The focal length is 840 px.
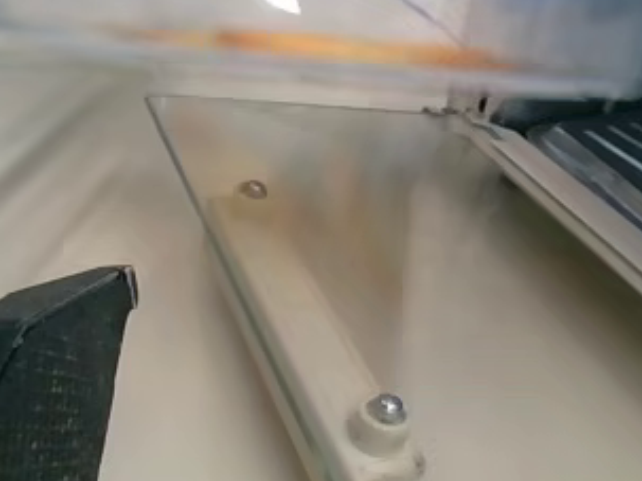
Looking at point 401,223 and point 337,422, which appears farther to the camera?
point 401,223

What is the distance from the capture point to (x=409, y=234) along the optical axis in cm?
33.1

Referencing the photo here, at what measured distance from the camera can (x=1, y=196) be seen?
0.31 m

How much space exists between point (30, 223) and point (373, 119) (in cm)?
17.9

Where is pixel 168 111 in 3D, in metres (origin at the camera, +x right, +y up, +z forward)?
(-0.067, 0.058, 0.380)

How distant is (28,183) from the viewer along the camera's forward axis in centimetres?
31.7

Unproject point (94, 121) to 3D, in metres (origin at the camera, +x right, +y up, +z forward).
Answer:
(-0.096, 0.051, 0.364)

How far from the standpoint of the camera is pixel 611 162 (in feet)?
1.08

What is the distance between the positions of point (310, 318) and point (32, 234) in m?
0.12

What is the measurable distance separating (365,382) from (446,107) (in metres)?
0.24

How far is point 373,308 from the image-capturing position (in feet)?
0.93

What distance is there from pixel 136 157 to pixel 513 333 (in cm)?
16.8

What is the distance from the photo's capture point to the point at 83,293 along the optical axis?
89 mm

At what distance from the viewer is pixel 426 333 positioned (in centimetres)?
27.8

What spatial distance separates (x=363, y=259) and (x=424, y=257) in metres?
0.03

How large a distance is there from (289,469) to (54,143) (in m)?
0.19

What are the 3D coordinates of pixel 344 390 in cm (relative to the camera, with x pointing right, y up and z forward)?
(0.6, -3.6, 19.9)

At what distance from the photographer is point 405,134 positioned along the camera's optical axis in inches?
15.96

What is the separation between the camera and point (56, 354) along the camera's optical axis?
81 millimetres
